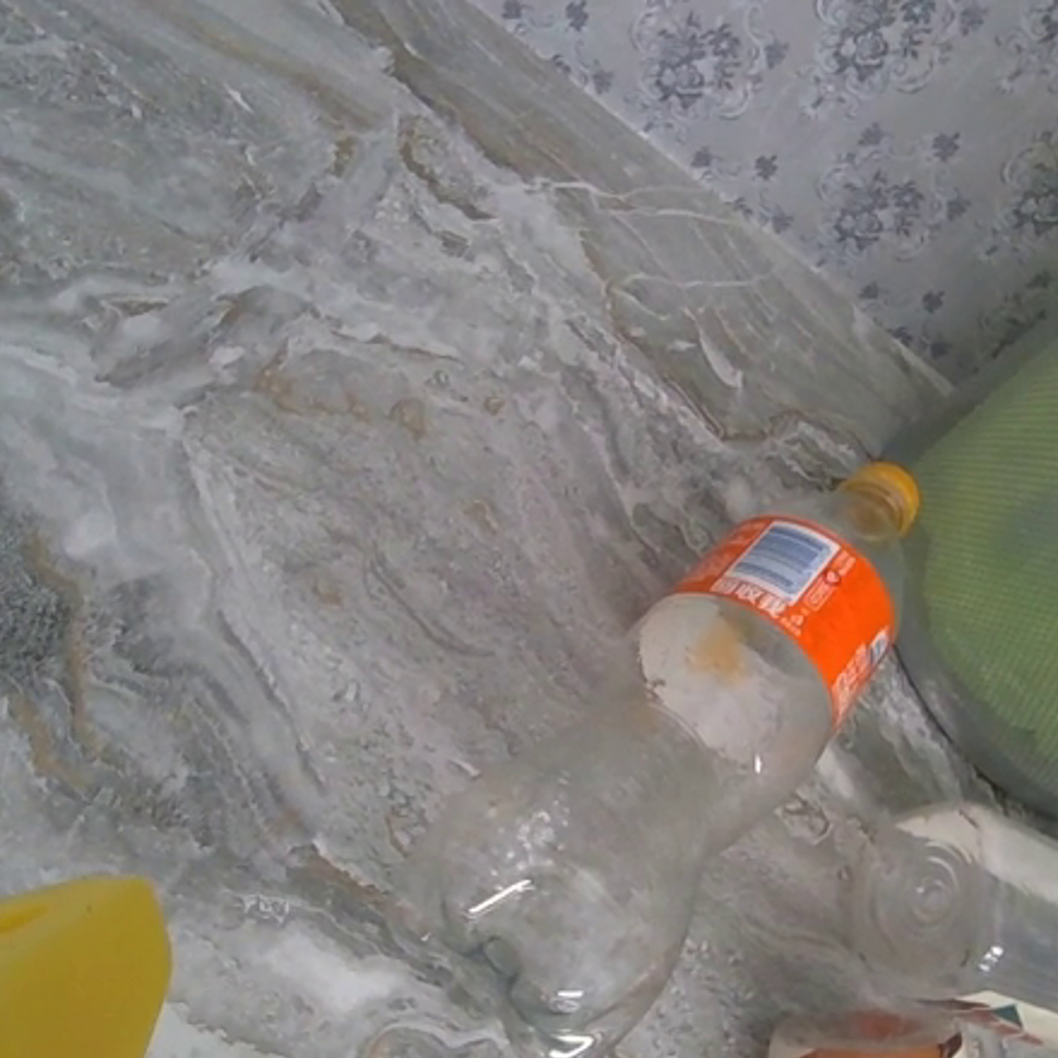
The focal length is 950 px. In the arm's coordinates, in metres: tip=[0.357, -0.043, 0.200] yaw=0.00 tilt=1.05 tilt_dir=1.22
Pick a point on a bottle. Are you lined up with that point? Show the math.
Bottle: at (554, 876)
Where the gripper would land, going straight down: (248, 1029)
Offset right in the image ≈ 0.050 m
Offset up in the image ≈ 0.031 m
Image right, in the arm's axes = (cos(yaw), sin(yaw)) = (cos(0.00), sin(0.00)) = (1.000, 0.000)
Image up, in the arm's axes = (-sin(yaw), cos(yaw)) = (0.000, 1.000)
Move = offset right × image right + offset up × image up = 0.050 × (1.000, 0.000) + 0.031 × (0.000, 1.000) = (0.050, 0.031) m
New position = tip + move = (0.357, -0.043) + (0.050, 0.031) = (0.407, -0.012) m
Length of the move = √(0.050² + 0.031²) = 0.059 m
Lined up (within 0.02 m)? 0.059 ≥ 0.02, so no
